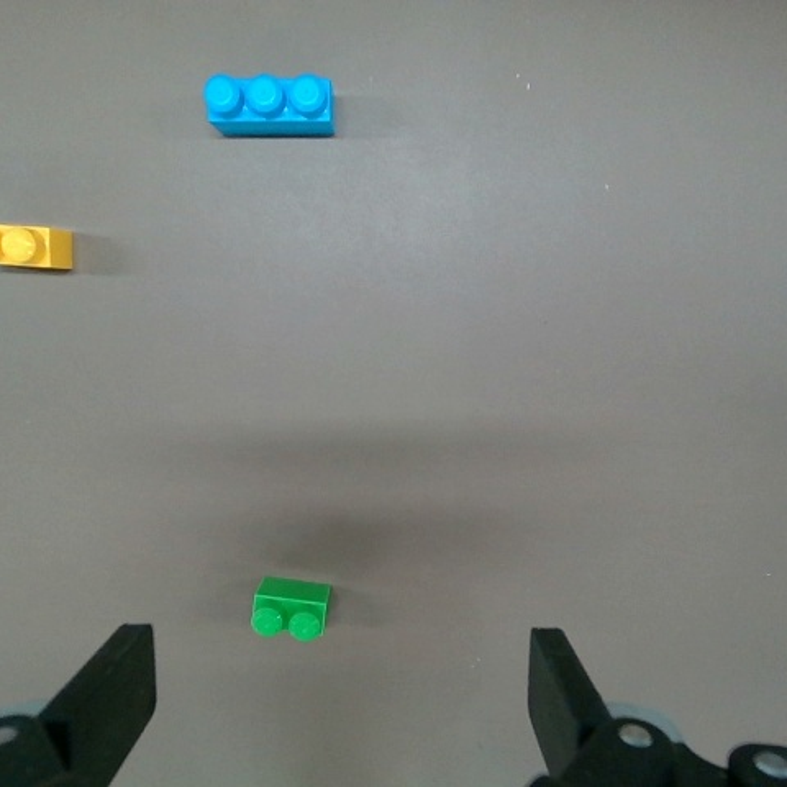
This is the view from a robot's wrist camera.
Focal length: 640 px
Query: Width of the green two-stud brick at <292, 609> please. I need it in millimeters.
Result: 64mm wide.
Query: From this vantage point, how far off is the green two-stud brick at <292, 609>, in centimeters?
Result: I'd estimate 53.8cm.
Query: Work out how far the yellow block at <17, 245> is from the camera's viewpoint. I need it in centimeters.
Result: About 48.5cm.
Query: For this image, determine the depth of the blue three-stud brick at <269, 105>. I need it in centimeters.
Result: It's 46.7cm away.
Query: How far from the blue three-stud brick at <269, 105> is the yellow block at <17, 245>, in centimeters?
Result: roughly 22.2cm
